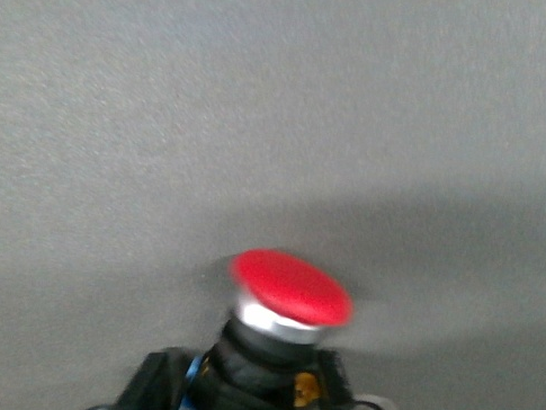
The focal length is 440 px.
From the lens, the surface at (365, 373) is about 15.8 cm away.
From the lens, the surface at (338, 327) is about 15.6 cm away.
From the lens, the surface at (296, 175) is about 15.2 cm away.
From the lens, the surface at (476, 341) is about 15.6 cm away.
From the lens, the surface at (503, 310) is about 15.4 cm away.
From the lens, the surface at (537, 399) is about 15.7 cm away.
